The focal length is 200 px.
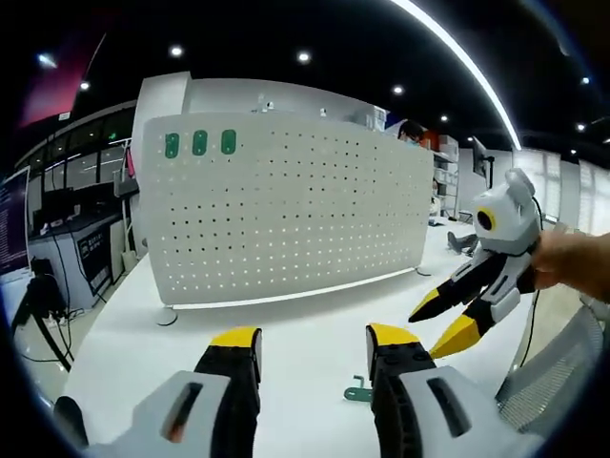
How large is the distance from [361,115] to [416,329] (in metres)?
3.429

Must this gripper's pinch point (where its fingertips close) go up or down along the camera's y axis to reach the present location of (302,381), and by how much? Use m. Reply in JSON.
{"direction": "down", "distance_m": 0.146}

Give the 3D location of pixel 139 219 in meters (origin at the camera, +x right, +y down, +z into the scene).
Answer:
(-2.076, -0.168, 1.800)

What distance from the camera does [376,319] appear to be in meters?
0.352

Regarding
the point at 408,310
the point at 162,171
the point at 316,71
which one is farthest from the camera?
the point at 316,71

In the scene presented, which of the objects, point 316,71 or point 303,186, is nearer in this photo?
point 303,186

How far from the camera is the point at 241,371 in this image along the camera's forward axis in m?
0.063

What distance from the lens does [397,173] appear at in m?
0.452

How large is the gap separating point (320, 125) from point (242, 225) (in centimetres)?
24.1

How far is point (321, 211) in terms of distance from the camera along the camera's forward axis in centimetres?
39.9

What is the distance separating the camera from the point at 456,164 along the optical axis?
12.220 feet

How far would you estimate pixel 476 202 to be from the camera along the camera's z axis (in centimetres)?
15.5

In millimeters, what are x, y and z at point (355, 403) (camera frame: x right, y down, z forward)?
(55, 208, 179)

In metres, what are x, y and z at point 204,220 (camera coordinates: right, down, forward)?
(-0.184, -0.022, 0.318)

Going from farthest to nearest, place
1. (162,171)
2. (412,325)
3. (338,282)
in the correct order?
(338,282), (412,325), (162,171)

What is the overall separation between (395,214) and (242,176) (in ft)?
1.214

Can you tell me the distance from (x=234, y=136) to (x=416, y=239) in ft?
1.774

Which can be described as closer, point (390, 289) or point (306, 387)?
point (306, 387)

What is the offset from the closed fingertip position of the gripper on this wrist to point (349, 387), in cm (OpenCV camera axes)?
(5.0, 13.4, 6.2)

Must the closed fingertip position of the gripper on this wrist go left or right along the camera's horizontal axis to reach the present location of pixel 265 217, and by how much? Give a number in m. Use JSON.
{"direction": "left", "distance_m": 0.078}

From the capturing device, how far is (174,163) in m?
0.271

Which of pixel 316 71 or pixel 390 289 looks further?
pixel 316 71

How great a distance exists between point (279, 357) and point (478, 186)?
5.658 m

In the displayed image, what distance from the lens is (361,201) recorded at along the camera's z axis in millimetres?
429

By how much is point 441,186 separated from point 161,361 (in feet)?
15.650

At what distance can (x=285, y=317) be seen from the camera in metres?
0.358

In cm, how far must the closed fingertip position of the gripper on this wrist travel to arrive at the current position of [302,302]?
30.1
